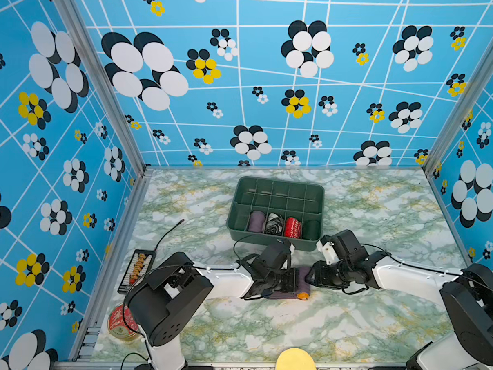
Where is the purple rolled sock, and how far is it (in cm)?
(257, 217), 99.8 cm
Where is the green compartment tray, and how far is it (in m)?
(290, 211), 1.008 m
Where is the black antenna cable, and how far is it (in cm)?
(181, 221), 106.2 cm
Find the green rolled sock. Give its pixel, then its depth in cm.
(310, 225), 98.7 cm
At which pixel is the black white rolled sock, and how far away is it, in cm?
(274, 223), 97.8 cm
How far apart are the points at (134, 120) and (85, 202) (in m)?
0.348
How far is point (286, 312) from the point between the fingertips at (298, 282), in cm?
9.4
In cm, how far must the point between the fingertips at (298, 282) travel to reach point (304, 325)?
12.1
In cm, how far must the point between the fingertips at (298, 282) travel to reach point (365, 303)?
20.2
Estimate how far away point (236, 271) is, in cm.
64.0
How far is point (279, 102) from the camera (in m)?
1.048
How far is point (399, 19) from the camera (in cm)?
84.0
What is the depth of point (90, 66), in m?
0.896
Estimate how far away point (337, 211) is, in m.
1.090
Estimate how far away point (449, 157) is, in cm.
113.7
